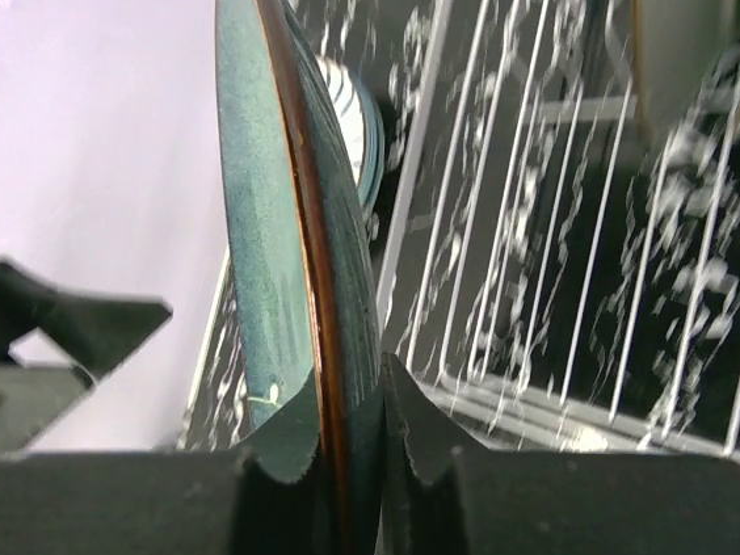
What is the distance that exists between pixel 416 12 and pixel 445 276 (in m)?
0.264

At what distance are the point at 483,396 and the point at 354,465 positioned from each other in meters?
0.314

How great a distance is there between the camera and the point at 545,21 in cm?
40.0

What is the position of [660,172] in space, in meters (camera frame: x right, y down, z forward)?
(0.182, -0.066, 0.323)

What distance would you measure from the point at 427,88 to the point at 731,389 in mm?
339

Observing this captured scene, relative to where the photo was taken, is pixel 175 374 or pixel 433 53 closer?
pixel 433 53

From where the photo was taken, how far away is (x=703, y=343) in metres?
0.293

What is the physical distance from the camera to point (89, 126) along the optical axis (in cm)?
61.2

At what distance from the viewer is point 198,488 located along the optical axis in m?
0.032

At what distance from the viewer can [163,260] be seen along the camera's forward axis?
0.709 m

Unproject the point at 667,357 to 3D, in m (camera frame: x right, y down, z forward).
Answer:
(0.178, 0.048, 0.304)

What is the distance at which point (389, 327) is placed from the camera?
463 millimetres

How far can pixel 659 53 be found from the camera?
18.9cm

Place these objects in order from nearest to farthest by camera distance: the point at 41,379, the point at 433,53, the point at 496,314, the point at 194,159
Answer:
1. the point at 41,379
2. the point at 496,314
3. the point at 433,53
4. the point at 194,159

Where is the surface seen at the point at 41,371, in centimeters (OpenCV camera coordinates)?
(-14.2, 4.1, 21.8)

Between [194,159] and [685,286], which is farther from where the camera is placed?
[194,159]

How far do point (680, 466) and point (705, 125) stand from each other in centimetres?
34.8

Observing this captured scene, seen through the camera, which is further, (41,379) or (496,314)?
(496,314)

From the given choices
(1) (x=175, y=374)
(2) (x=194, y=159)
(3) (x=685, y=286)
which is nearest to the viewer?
(3) (x=685, y=286)

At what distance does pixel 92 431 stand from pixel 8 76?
45.9cm

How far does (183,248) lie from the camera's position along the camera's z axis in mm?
723

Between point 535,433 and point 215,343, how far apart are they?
0.452m

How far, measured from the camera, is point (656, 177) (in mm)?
325
